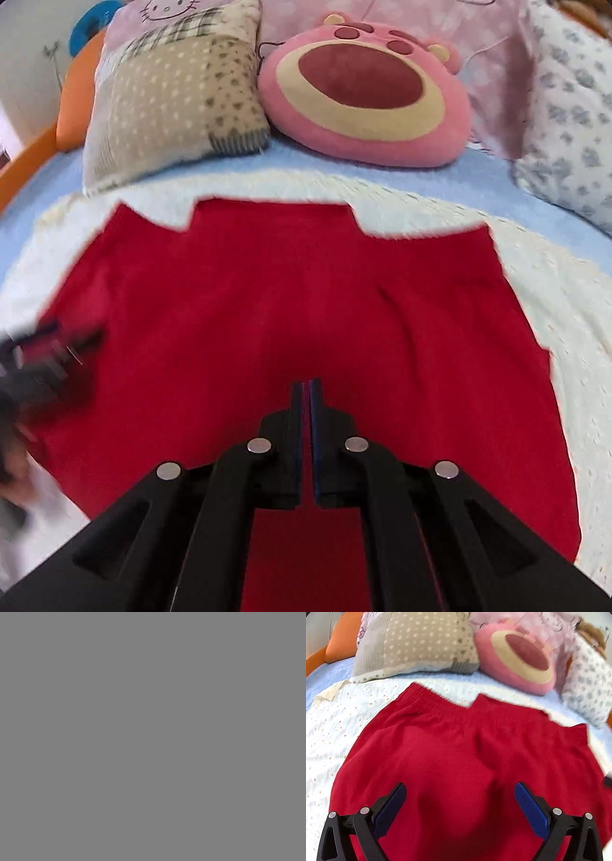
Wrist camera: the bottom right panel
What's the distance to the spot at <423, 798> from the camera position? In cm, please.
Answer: approx. 12.1 cm
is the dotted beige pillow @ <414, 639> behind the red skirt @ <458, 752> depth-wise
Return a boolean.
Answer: true
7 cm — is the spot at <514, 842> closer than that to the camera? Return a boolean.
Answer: false
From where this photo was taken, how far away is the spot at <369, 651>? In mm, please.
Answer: approx. 254 mm
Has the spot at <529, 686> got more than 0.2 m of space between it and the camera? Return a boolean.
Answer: true
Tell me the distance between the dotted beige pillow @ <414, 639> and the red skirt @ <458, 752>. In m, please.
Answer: approx. 0.315 m
